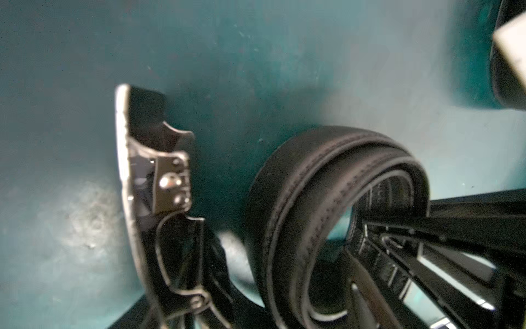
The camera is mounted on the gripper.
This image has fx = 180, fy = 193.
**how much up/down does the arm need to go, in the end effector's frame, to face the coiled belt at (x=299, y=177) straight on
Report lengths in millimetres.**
up by 49 millimetres

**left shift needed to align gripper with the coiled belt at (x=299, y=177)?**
no

